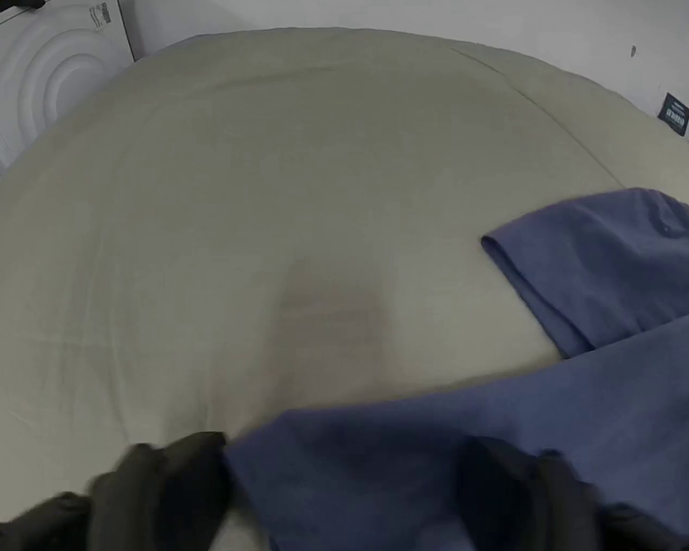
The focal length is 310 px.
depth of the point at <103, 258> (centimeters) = 14.8
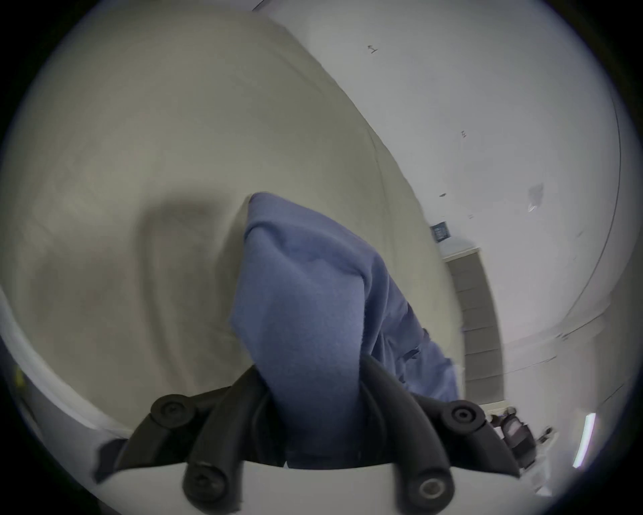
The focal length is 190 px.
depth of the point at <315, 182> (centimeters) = 20.5
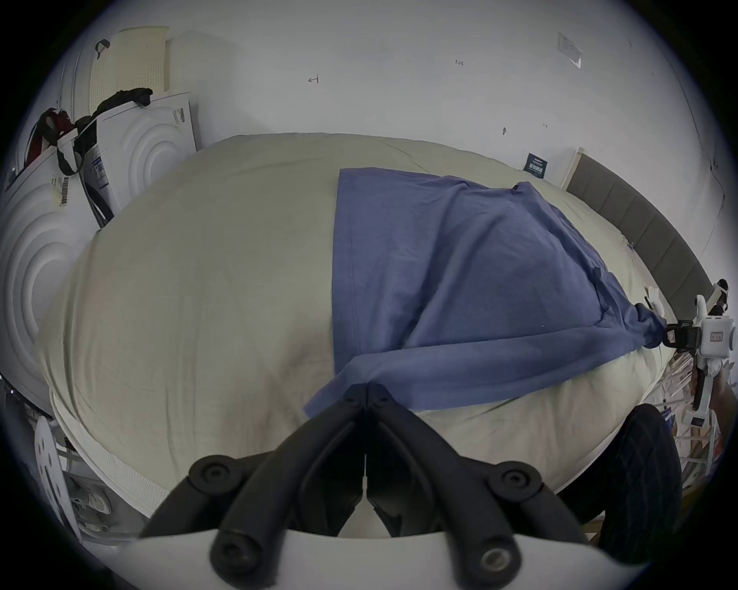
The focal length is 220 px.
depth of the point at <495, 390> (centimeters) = 13.9
